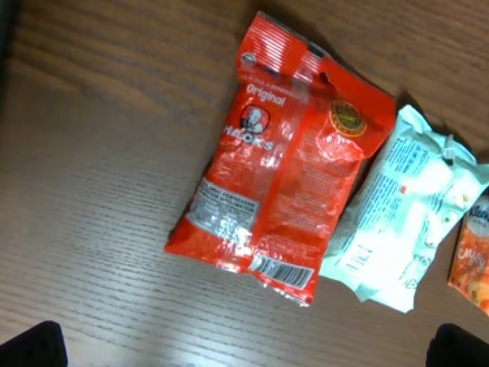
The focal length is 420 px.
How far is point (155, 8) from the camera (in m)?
0.269
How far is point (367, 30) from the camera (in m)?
0.282
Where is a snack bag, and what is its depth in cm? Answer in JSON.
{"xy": [311, 117], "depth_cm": 25.8}
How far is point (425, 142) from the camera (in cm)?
28.2
